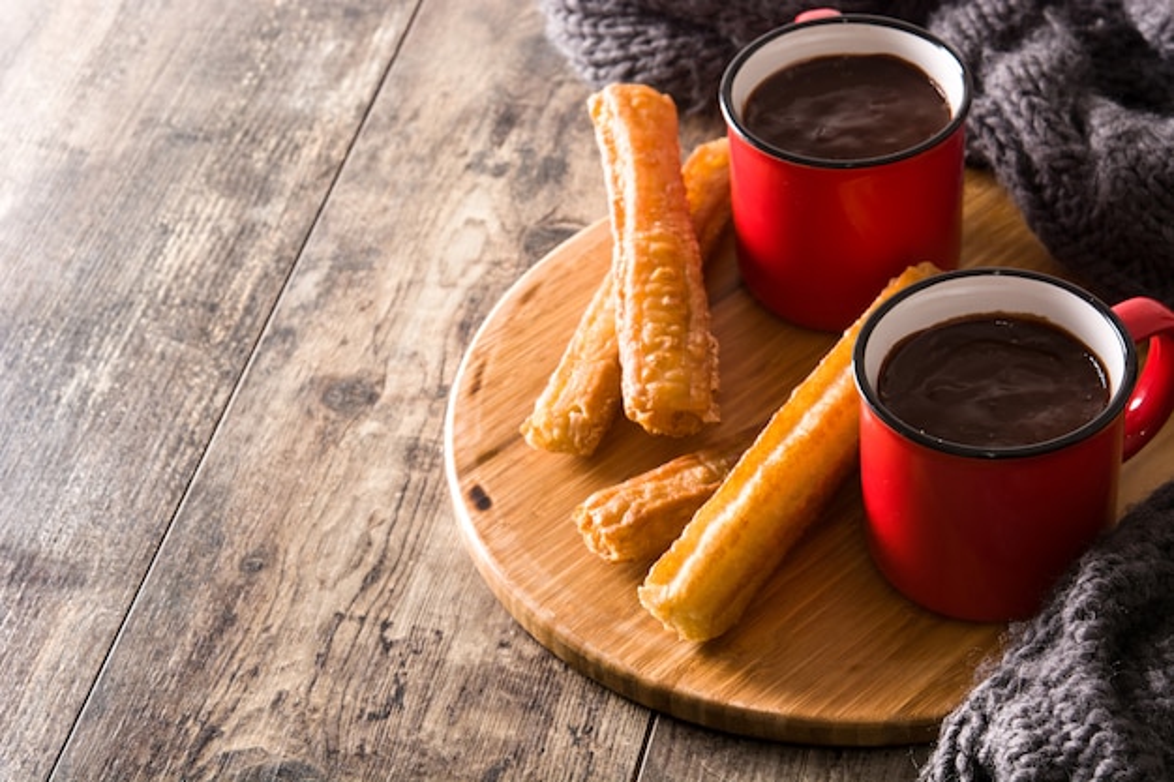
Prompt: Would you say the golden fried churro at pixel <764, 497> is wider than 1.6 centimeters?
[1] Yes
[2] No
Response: [1] Yes

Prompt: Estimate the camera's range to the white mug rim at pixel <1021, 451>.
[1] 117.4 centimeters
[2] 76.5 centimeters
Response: [2] 76.5 centimeters

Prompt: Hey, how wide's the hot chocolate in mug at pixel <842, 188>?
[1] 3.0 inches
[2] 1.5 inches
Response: [1] 3.0 inches

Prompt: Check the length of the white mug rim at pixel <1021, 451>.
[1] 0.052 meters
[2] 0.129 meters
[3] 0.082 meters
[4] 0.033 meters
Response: [3] 0.082 meters

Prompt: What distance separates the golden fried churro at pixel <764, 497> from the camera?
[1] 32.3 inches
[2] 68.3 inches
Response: [1] 32.3 inches

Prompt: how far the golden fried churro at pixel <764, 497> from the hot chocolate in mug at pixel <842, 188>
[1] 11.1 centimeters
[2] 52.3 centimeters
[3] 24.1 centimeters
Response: [1] 11.1 centimeters

